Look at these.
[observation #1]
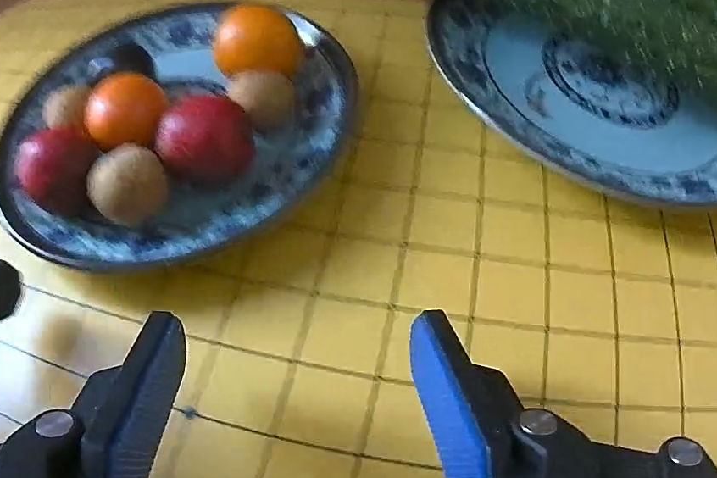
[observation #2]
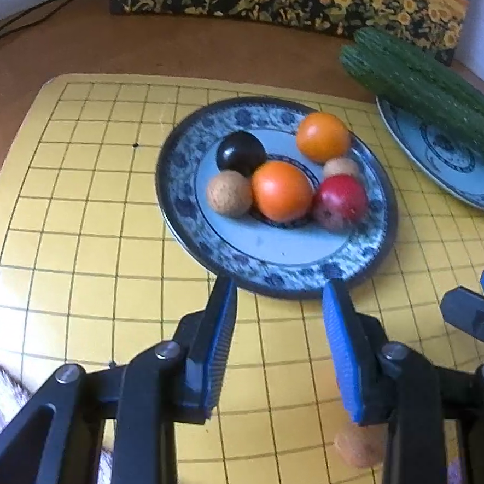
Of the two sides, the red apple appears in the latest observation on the right.
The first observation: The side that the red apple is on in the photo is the left.
